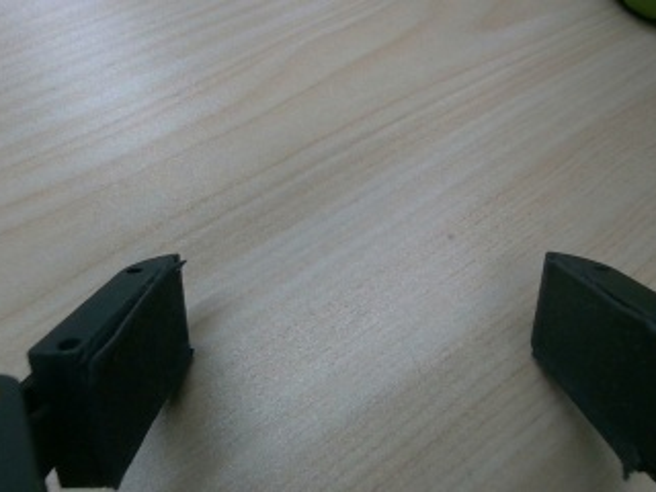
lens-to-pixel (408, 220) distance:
12.1 centimeters
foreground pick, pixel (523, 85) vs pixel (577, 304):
pixel (577, 304)
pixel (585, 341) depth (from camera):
7.6 centimeters
